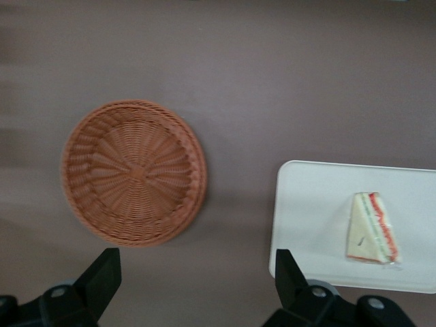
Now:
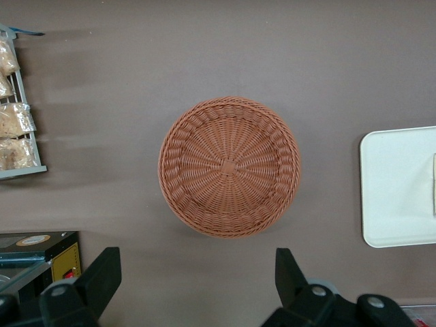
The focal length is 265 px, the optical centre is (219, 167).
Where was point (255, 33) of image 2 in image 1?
[187, 39]
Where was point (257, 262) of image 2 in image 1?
[158, 275]
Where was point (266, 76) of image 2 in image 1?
[191, 85]
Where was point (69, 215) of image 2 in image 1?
out of view
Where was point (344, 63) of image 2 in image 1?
[274, 84]
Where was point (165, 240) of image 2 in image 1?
[68, 236]
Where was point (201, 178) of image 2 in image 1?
[110, 179]
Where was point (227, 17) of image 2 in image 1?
[161, 18]
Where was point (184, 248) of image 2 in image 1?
[86, 247]
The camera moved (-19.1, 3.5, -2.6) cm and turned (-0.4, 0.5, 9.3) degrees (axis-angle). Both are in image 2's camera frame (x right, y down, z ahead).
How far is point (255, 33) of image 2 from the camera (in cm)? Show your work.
Match in image 1: (187, 39)
Lens distortion: small
Corrected for the turn = (187, 39) rotated by (0.4, -0.5, -9.3) degrees = (164, 44)
Parallax in x = 164 - 255 = -91 px
Pixels from centre = 164 - 219 = -55 px
Depth = (focal length · move right - pixels from centre · move ahead) / parallax = (265 · (-19.1) - (-55) · (-2.6)) / (-91) = (-5061.5 - 143) / (-91) = -5204.5 / (-91) = 57.2 cm
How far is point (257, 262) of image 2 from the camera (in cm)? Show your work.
Match in image 1: (158, 275)
Lens distortion: small
Corrected for the turn = (158, 275) rotated by (0.4, -0.5, -9.3) degrees = (174, 282)
Parallax in x = 174 - 257 = -83 px
Pixels from centre = 174 - 219 = -45 px
Depth = (focal length · move right - pixels from centre · move ahead) / parallax = (265 · (-19.1) - (-45) · (-2.6)) / (-83) = (-5061.5 - 117) / (-83) = -5178.5 / (-83) = 62.4 cm
